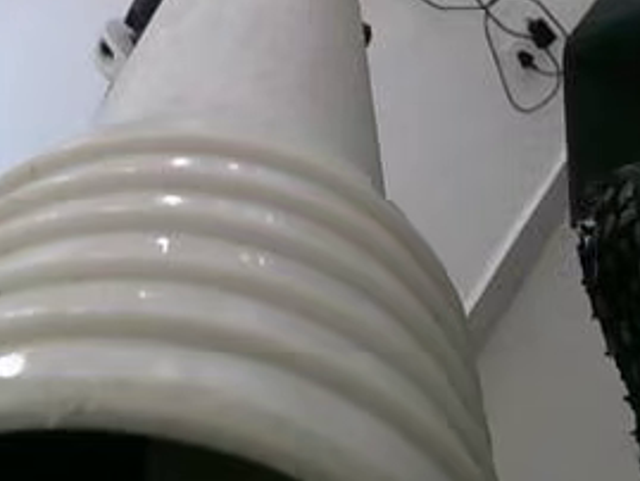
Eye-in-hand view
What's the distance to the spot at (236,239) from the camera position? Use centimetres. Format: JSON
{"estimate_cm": 7.6}
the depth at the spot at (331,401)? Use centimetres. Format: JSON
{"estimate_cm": 7.0}
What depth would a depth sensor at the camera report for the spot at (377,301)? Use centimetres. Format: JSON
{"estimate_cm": 7.9}
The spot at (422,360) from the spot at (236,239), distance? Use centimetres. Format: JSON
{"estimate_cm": 1.7}
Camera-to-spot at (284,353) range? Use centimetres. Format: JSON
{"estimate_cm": 7.0}
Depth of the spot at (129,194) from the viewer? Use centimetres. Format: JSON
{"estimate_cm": 7.8}
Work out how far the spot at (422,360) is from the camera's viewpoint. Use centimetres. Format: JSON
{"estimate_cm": 7.7}
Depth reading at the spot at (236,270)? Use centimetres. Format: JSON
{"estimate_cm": 7.3}
